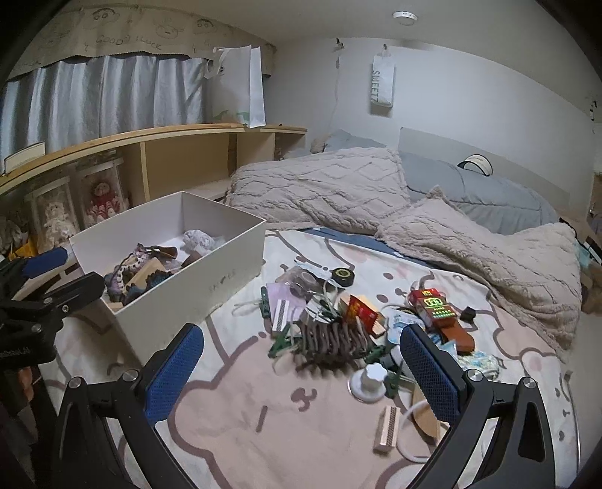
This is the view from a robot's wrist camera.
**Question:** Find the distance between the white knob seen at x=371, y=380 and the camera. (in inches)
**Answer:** Looking through the camera, the white knob seen at x=371, y=380 is about 9.5in away.

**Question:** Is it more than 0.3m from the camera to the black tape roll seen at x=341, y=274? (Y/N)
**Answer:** Y.

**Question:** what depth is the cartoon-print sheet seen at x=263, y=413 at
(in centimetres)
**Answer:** The estimated depth of the cartoon-print sheet seen at x=263, y=413 from the camera is 22.4cm.

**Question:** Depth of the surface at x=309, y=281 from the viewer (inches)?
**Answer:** Relative to the camera, the surface at x=309, y=281 sits at a depth of 16.1in.

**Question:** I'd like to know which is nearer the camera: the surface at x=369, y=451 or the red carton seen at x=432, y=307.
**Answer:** The surface at x=369, y=451 and the red carton seen at x=432, y=307 differ in depth, and the closer of them is the surface at x=369, y=451.

